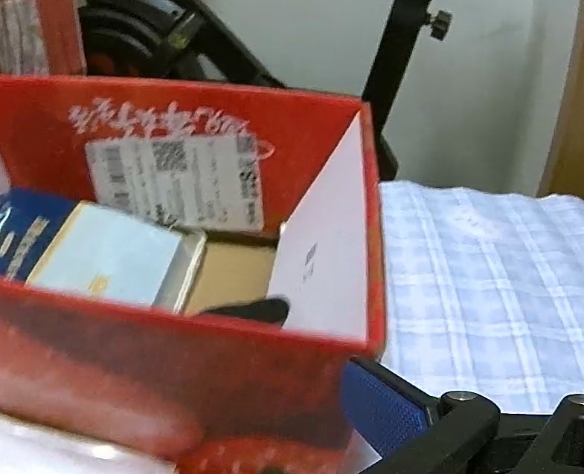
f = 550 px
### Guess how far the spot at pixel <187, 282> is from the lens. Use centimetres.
It's 37.4 centimetres away.

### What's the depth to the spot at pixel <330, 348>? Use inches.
Approximately 7.1 inches.

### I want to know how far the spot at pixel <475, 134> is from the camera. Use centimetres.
Maybe 125.7 centimetres.

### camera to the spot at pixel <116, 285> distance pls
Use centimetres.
It's roughly 35.1 centimetres from the lens.

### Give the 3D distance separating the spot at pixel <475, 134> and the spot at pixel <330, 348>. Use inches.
Straight line: 46.9 inches.

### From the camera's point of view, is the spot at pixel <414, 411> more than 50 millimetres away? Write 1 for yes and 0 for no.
1

